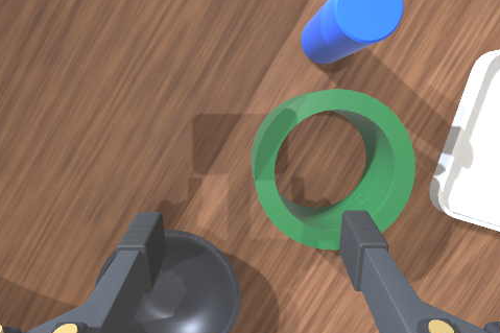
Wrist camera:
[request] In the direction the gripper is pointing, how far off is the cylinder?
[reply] 71 millimetres
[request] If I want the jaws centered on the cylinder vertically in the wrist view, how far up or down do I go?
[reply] 72 millimetres up
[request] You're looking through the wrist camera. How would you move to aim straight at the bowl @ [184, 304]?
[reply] 52 millimetres to the left / 133 millimetres down
